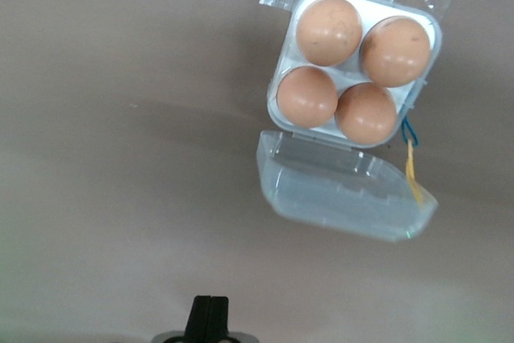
Tell me the distance from the viewpoint to the egg at [328, 32]. (in mm)
Answer:
220 mm.
Tell me the distance from the viewpoint to the lid at [316, 183]. (in mm)
Answer:
248 mm.
Does the egg at [328, 32] stretch wider than 60 mm?
Answer:
Nope.
